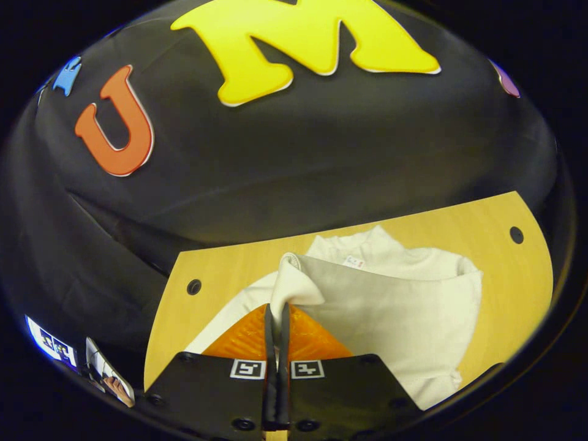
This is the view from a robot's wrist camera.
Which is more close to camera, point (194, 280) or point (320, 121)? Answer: Point (320, 121), by the look of it.
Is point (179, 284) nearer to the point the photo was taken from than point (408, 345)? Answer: nope
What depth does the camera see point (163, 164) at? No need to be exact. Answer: 34 cm, roughly.
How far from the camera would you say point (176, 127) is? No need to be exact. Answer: That's 28 cm.
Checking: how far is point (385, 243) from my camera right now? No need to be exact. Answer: Approximately 38 cm.
